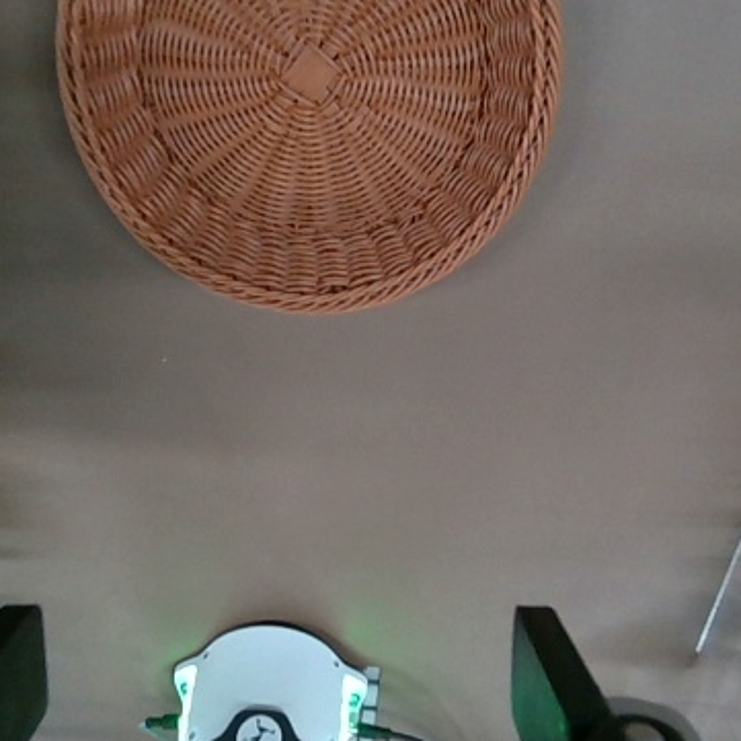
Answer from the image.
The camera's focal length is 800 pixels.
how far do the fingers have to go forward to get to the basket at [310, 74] Looks like 37.6 centimetres.
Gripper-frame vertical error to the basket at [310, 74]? It's 17.6 centimetres up.
